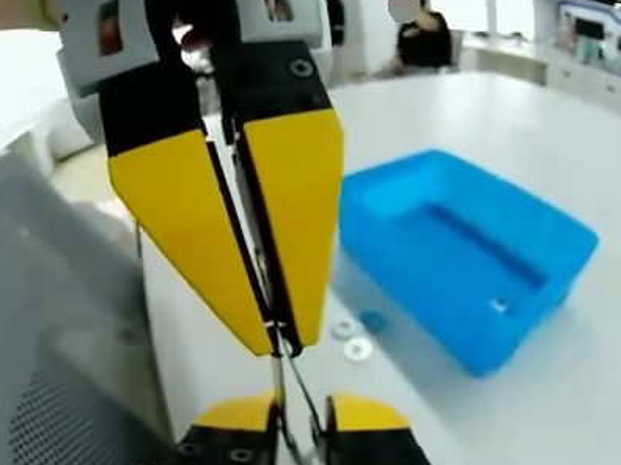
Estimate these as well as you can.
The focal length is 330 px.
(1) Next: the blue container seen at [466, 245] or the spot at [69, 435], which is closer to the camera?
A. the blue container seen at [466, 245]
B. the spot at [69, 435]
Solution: B. the spot at [69, 435]
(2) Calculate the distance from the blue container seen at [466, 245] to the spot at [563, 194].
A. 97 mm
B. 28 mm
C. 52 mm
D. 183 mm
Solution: D. 183 mm
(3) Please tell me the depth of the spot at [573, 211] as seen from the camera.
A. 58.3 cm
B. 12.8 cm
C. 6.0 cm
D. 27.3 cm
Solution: D. 27.3 cm
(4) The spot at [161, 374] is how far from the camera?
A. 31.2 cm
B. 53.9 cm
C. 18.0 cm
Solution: C. 18.0 cm
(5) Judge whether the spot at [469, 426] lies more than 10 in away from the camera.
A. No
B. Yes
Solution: A. No
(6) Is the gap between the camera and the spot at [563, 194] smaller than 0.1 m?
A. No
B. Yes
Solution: A. No
